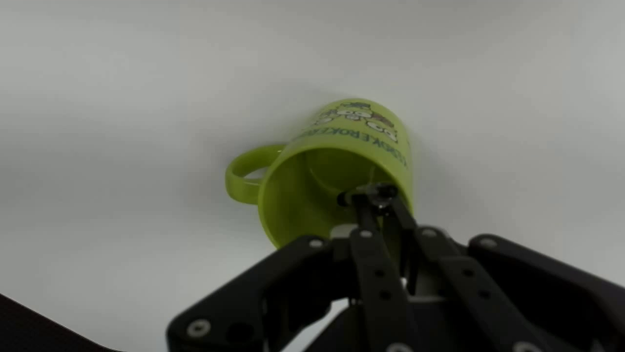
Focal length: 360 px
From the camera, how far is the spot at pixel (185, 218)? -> around 352 millimetres
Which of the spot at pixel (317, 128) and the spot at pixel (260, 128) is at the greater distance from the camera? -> the spot at pixel (260, 128)
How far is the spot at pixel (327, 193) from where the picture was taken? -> around 278 millimetres
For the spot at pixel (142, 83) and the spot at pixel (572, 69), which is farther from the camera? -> the spot at pixel (142, 83)
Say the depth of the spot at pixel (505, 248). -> around 117 millimetres
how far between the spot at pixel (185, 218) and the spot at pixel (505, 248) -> around 302 millimetres
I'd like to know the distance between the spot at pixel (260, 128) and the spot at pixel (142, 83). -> around 105 millimetres
